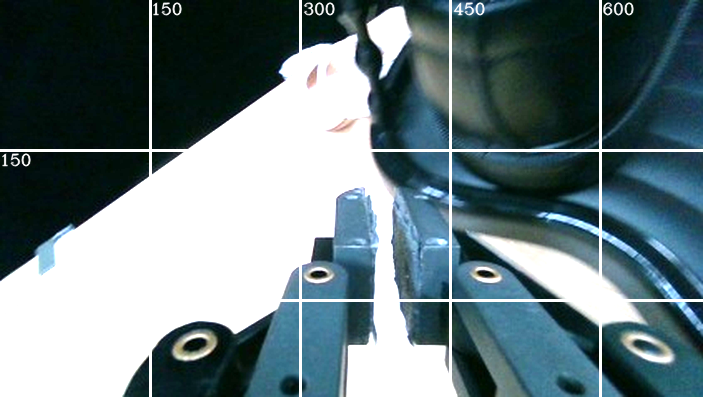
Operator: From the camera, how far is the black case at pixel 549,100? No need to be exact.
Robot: Roughly 11 centimeters.
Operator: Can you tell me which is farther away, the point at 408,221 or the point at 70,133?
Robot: I'd go with the point at 70,133.
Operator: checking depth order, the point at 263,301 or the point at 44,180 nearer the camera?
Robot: I'd say the point at 263,301.
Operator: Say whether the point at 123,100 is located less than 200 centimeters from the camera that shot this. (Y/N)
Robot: Y.
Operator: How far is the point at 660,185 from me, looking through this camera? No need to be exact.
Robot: Estimated at 13 centimeters.
